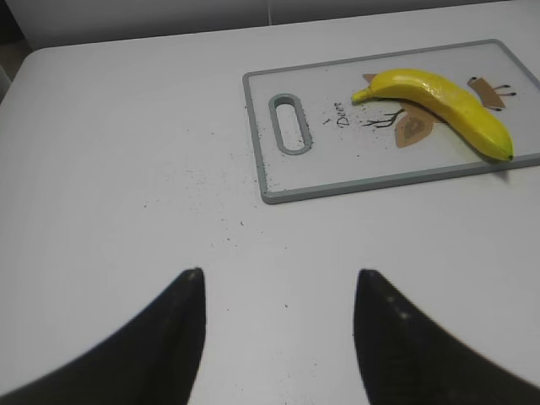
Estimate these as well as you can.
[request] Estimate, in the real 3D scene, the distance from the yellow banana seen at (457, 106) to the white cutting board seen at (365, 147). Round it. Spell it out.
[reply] Four inches
